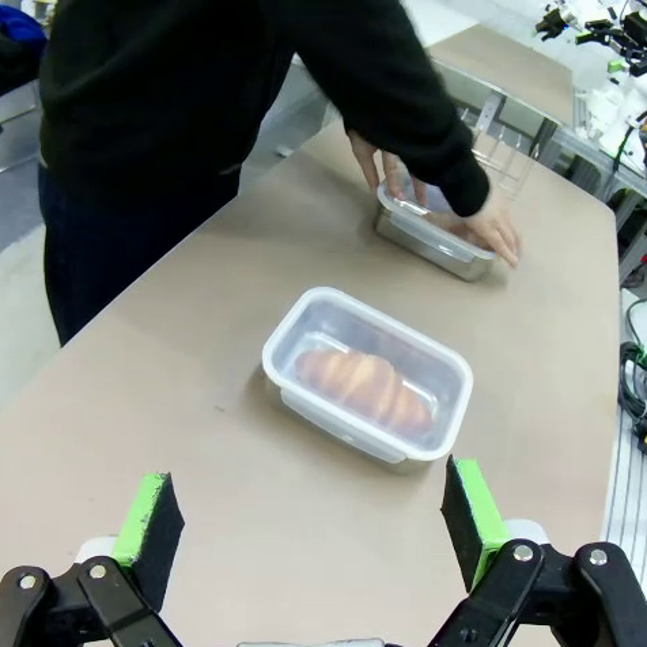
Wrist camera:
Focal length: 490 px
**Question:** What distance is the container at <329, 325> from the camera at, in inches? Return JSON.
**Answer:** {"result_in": 19.9}

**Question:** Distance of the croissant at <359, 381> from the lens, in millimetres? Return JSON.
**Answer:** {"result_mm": 460}

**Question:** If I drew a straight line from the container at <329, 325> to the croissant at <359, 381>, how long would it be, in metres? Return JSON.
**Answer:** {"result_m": 0.074}

